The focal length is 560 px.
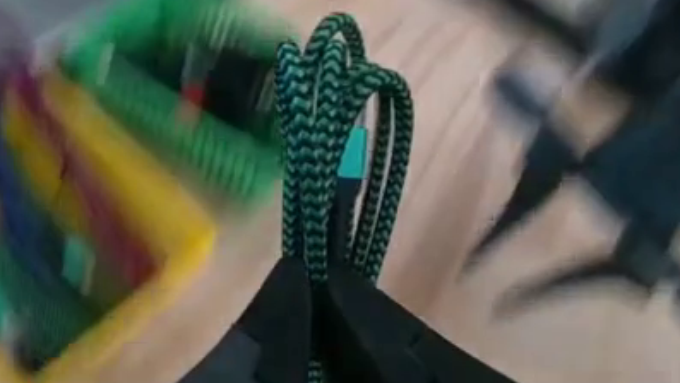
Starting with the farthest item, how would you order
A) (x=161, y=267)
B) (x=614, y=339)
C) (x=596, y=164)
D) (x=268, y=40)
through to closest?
(x=614, y=339) > (x=268, y=40) > (x=596, y=164) > (x=161, y=267)

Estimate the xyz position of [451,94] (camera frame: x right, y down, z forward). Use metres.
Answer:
(0.090, -0.080, 0.474)

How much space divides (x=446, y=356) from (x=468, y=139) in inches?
15.58

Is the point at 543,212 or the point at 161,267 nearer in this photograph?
the point at 161,267

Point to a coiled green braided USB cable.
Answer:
(333, 135)

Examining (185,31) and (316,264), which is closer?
(316,264)

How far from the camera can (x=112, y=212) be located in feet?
0.856

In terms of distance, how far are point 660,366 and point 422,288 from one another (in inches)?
6.82

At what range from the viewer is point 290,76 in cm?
10.0

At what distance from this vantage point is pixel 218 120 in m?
0.323

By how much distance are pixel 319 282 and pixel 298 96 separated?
0.033 metres

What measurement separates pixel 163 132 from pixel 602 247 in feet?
1.078

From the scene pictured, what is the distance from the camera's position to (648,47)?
590 millimetres

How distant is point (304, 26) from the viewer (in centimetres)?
45.4

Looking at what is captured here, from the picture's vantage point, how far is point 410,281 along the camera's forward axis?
0.353 meters

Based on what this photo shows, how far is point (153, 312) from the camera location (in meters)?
0.277

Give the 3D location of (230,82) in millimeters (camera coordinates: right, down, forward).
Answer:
(-65, -64, 323)

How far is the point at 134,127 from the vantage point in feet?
1.027
